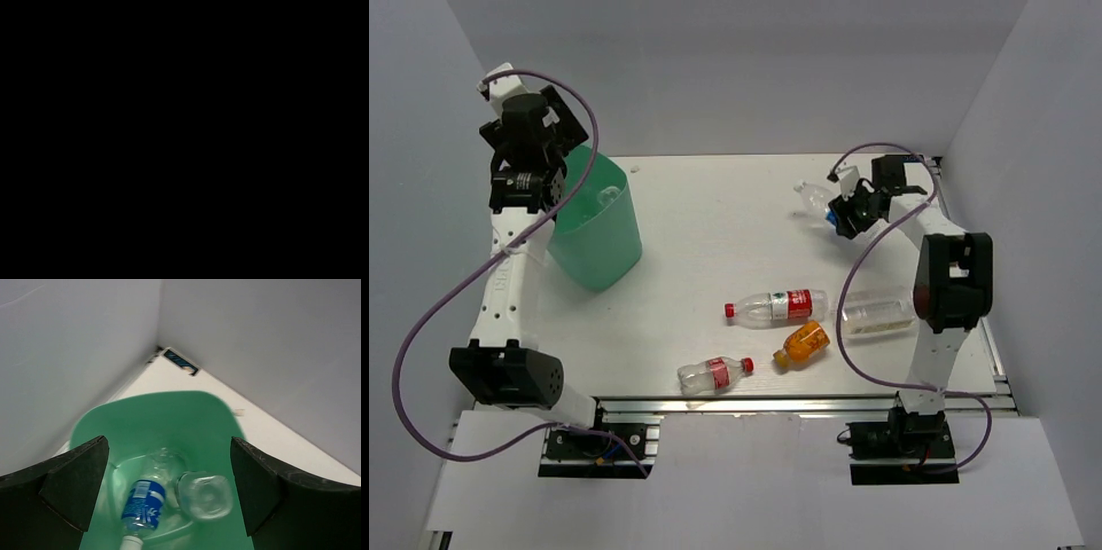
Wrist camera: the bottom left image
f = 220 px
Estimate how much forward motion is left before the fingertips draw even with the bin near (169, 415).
Still 5.4 in.
